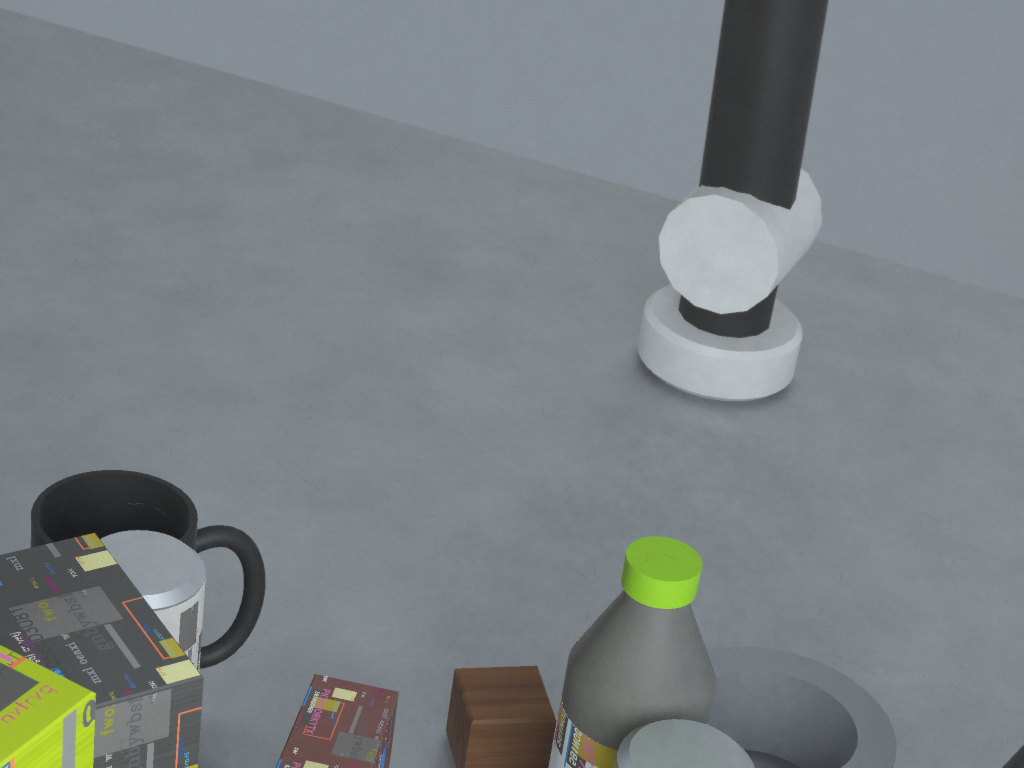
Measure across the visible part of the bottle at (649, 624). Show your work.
Physical size ~ 7.7 cm
Opposite edges: (631, 731), (665, 537)
Size in the image = sqrt((665 - 631)**2 + (731 - 537)**2) = 197 px
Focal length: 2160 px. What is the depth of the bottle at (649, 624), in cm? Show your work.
Distance = focal length * physical size / size in the image = 2160 * 7.7 / 197 = 84.4 cm
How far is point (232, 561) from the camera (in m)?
1.11
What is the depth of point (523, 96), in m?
3.69
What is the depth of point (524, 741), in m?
0.97
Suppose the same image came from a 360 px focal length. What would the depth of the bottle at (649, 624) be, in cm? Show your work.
Distance = focal length * physical size / size in the image = 360 * 7.7 / 197 = 14.1 cm
